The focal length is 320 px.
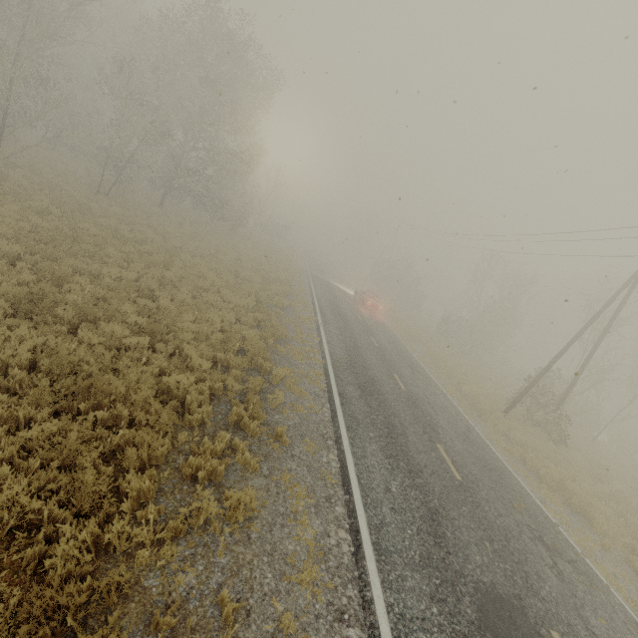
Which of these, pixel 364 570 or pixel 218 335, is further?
pixel 218 335

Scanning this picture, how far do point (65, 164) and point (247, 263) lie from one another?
1592cm

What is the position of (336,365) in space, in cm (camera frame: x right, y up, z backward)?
(71, -189, -1299)

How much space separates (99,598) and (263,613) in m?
1.99

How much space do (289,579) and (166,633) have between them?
1.77 meters

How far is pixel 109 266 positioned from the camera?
432 inches

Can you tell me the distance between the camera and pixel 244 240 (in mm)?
31656

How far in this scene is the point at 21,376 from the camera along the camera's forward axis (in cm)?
555

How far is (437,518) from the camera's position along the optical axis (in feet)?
23.3

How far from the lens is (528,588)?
6.43 metres

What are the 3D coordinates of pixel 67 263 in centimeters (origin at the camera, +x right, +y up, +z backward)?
(-788, 173, -999)

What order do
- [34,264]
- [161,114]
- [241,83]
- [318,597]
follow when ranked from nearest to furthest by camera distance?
[318,597], [34,264], [161,114], [241,83]

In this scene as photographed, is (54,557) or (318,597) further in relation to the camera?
(318,597)

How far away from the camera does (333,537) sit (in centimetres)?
570

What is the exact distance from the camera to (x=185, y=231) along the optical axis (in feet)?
71.3

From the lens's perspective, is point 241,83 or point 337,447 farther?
point 241,83

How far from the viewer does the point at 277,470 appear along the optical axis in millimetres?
6570

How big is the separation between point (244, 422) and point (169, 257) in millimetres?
10023

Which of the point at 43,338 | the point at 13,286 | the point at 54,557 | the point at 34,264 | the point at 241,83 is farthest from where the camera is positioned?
the point at 241,83

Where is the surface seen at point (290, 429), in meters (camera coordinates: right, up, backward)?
(-0.71, -2.77, -8.02)

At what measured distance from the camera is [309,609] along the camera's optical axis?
4473mm

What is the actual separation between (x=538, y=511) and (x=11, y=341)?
1415cm
